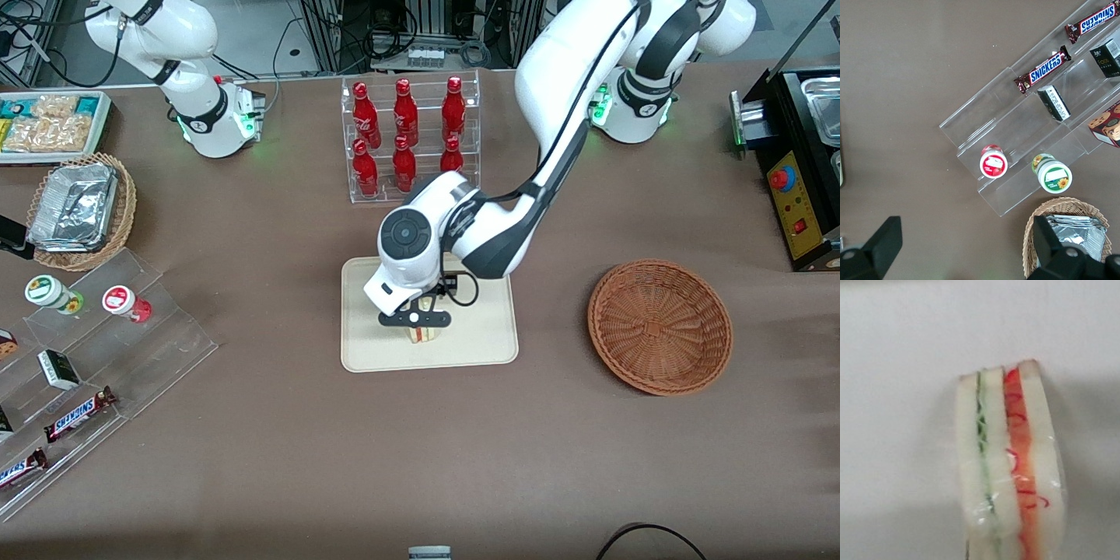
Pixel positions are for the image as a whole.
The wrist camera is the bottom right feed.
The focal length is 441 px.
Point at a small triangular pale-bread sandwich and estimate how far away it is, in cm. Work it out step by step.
Location: (1014, 515)
Opposite edges: (965, 528), (1064, 519)
Apparent span = √((1064 − 965)² + (528 − 519)²) = 99 px
True span ≈ 4.2 cm
Depth = focal length × true span / apparent span = 441 × 4.2 / 99 = 18.7 cm
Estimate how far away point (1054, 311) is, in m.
0.245
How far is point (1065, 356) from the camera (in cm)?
25.2
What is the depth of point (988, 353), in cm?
25.2
